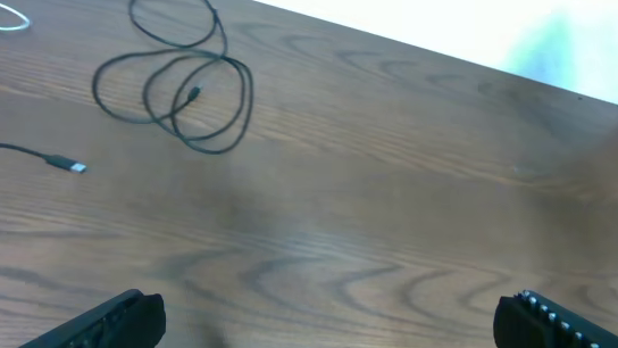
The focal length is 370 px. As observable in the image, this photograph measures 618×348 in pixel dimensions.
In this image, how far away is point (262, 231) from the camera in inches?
19.32

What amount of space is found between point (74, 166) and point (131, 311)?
45.8 cm

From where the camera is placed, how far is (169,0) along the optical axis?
69.3 cm

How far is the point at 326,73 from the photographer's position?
2.282 ft

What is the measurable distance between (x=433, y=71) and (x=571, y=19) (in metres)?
0.323

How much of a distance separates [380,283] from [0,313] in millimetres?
414

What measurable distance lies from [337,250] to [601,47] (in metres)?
0.830

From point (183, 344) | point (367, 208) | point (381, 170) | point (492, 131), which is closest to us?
point (183, 344)

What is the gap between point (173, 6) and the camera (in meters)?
0.686

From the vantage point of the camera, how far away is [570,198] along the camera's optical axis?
27.17 inches

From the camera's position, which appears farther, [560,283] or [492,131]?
[492,131]

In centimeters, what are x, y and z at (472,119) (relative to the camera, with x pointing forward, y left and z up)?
(74.0, -33.6, 11.1)

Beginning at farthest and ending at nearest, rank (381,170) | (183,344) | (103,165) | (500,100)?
(500,100), (381,170), (103,165), (183,344)

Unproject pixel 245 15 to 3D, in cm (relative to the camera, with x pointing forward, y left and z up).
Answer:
(72.7, 12.0, 30.6)

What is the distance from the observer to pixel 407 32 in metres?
0.802

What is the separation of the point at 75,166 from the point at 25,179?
0.051 m

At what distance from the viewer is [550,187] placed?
0.692 m

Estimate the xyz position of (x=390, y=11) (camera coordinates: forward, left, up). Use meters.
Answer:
(0.768, -0.171, 0.338)

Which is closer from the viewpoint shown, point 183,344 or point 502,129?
point 183,344

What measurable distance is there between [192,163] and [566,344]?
1.632 feet

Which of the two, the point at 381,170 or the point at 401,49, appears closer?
the point at 381,170

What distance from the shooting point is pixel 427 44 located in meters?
0.826

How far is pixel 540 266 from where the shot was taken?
57.7 centimetres
